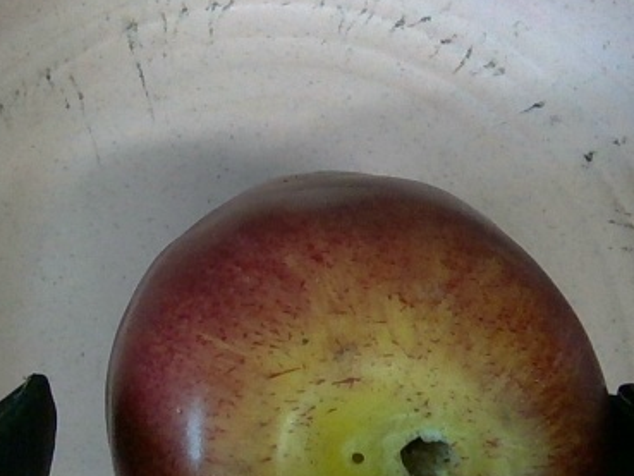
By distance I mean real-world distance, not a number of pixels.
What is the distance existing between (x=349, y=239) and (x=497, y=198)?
91 millimetres

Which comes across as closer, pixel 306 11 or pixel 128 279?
pixel 128 279

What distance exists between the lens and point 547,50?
0.564 ft

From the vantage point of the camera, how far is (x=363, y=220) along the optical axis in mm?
92

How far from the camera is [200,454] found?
0.083m

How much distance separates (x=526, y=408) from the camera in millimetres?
85

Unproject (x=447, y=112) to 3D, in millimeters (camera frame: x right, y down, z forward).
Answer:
(32, -31, 175)

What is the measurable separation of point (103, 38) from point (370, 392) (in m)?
0.122

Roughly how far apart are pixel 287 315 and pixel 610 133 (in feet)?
0.390

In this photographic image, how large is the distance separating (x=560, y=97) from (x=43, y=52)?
125 mm

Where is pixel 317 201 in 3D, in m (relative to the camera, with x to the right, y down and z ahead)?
(0.000, -0.005, 0.095)

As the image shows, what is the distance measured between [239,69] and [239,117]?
1.3 cm

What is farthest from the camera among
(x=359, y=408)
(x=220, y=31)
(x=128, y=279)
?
(x=220, y=31)

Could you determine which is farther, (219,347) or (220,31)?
(220,31)

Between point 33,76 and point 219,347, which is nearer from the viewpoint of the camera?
point 219,347

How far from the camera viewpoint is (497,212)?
17.0 centimetres

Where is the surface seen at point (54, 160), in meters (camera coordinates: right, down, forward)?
(-0.062, -0.018, 0.157)

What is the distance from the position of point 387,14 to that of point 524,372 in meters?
0.116

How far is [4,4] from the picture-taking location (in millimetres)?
153

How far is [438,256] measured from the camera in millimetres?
90

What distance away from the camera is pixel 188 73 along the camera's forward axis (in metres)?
0.168

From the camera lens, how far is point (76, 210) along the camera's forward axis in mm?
155

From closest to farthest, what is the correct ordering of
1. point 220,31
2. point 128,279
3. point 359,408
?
1. point 359,408
2. point 128,279
3. point 220,31
